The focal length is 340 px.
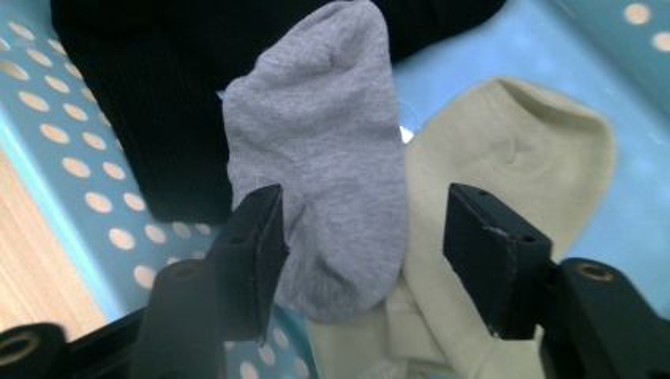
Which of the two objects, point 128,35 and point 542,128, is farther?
point 128,35

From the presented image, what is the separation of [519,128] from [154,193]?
6.14 inches

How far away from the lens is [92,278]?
0.316 ft

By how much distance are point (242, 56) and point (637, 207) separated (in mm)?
197

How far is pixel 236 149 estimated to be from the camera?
164mm

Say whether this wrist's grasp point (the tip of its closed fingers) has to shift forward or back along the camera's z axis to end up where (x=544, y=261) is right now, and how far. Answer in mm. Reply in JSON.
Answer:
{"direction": "back", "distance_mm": 44}

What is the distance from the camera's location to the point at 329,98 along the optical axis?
0.476 feet

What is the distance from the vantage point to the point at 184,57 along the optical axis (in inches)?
6.86

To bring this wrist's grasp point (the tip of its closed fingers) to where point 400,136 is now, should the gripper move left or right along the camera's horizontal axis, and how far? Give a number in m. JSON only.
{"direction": "right", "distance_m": 0.020}

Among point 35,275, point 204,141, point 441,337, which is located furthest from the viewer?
point 35,275

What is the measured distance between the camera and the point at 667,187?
0.148 m

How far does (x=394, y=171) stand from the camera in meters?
0.153

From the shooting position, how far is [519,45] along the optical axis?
6.36 inches

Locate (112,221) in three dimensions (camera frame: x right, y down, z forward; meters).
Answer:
(-0.073, 0.011, 0.113)

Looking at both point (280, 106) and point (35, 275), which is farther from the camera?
point (35, 275)

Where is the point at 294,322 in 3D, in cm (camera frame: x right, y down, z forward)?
(-1.9, 6.3, 16.0)

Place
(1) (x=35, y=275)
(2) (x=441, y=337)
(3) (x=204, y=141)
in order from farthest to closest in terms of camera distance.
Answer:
1. (1) (x=35, y=275)
2. (3) (x=204, y=141)
3. (2) (x=441, y=337)

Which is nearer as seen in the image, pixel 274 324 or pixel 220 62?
pixel 274 324

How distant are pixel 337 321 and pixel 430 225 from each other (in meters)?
0.057

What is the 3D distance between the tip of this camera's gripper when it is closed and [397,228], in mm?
41

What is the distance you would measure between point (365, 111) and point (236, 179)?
6.4 cm

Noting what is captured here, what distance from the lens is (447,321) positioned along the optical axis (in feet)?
0.455

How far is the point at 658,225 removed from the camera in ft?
0.485

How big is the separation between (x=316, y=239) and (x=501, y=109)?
0.331ft

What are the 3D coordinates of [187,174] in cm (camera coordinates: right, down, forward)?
(-6.3, -0.6, 14.7)

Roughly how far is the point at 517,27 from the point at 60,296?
283 mm

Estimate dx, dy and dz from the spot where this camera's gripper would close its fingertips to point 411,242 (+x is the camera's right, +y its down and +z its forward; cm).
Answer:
(2.5, 1.7, 3.6)
